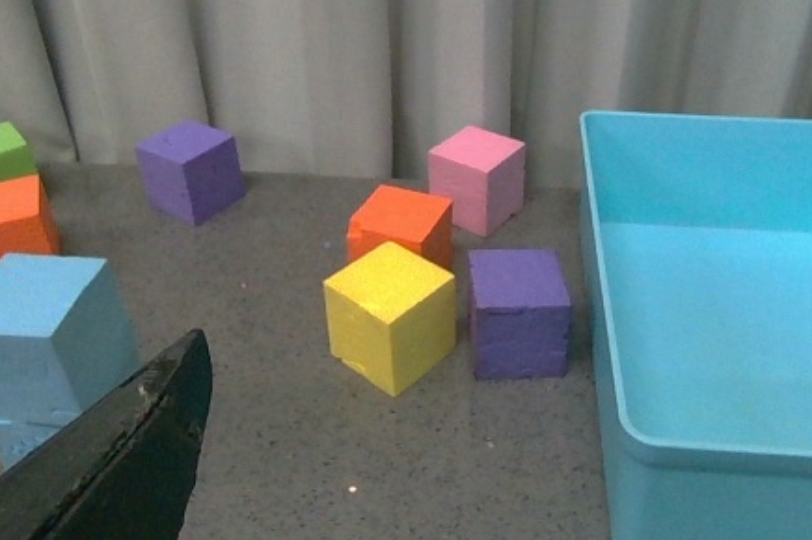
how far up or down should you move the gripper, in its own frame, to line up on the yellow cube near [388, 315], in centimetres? You'd move 21.6 centimetres down.
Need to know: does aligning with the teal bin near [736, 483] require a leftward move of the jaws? no
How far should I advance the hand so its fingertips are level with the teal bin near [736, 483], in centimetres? It's 13.7 centimetres.
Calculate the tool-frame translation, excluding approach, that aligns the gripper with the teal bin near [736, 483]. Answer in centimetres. Move the gripper 12.0 centimetres right and 20.3 centimetres down.
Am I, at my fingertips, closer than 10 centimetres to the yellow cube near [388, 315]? no
